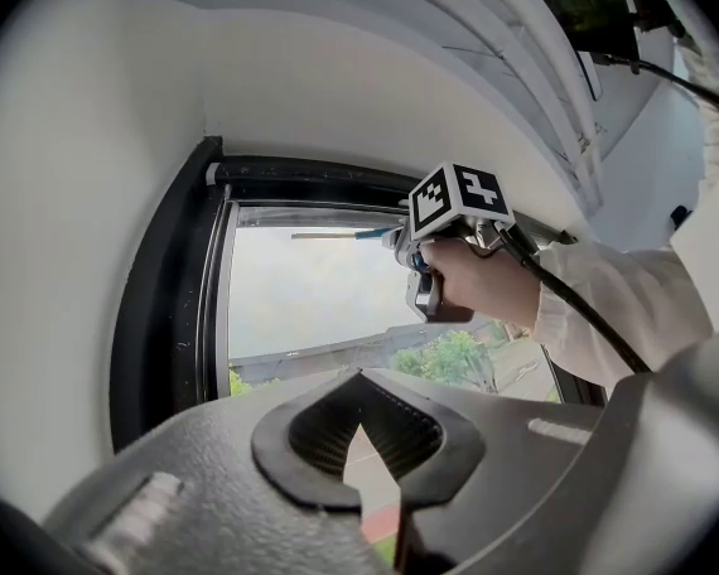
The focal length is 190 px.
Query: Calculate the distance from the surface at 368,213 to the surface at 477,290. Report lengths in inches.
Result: Approximately 14.8 in
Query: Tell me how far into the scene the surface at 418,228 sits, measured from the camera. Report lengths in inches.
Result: Approximately 7.3 in
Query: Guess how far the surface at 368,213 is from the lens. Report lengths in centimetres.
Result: Approximately 46.9 cm
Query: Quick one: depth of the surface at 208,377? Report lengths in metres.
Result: Approximately 0.154 m
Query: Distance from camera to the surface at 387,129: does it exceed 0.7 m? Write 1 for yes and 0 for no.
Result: 0
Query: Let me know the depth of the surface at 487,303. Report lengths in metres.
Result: Approximately 0.156 m
